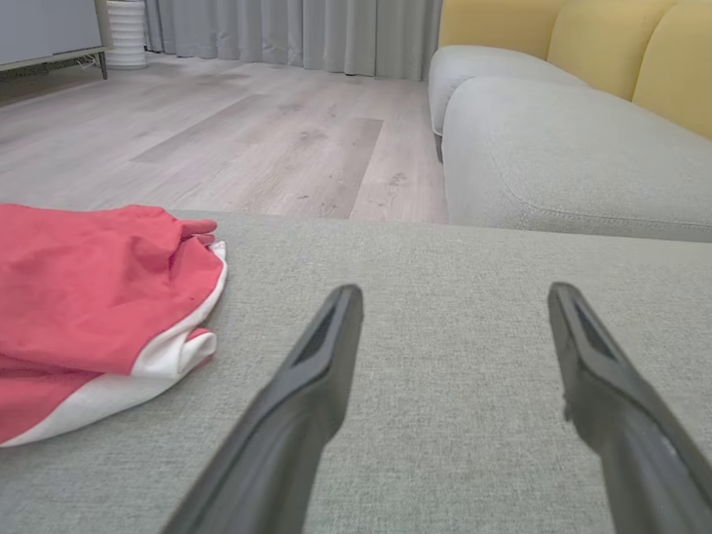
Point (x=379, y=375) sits 24 centimeters from the camera.
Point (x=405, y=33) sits 339 centimeters from the camera.
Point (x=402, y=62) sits 349 centimeters from the camera.
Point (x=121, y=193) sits 141 centimeters from the camera.
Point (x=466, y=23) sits 254 centimeters from the camera.
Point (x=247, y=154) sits 175 centimeters from the camera.
